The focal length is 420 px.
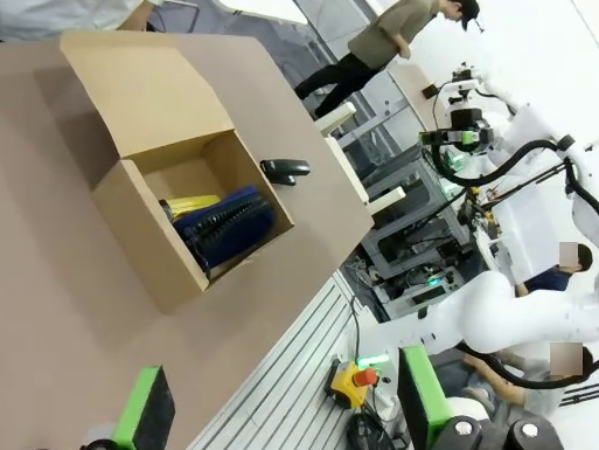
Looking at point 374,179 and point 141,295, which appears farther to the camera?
point 374,179

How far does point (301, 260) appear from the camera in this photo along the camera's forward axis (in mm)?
786

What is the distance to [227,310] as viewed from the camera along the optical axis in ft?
1.932

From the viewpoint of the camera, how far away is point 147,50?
579mm

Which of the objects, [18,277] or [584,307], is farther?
[584,307]

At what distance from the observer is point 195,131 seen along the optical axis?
57.3cm

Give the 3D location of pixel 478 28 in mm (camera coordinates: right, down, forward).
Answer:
(1675, -1834, 3427)

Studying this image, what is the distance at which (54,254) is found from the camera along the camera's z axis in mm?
419

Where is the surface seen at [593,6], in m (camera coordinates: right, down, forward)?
(2.741, -2.045, 2.864)

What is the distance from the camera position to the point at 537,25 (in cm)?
318.9

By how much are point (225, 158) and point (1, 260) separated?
0.388 meters

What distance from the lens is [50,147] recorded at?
47.0 cm

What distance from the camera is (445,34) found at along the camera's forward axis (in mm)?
3584

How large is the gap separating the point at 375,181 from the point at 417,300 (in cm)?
88.4

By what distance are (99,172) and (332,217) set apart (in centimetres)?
54.8

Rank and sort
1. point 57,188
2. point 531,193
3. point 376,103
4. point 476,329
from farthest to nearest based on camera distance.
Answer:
point 376,103 > point 531,193 > point 476,329 > point 57,188

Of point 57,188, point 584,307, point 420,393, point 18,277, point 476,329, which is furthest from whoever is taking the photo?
point 476,329

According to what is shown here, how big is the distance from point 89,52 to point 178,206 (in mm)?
251

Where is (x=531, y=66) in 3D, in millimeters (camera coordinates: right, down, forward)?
(2168, -1490, 3349)

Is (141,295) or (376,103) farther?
(376,103)

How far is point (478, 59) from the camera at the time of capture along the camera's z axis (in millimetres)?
3550

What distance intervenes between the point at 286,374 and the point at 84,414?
0.493 metres

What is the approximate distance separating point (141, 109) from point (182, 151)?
9.9cm
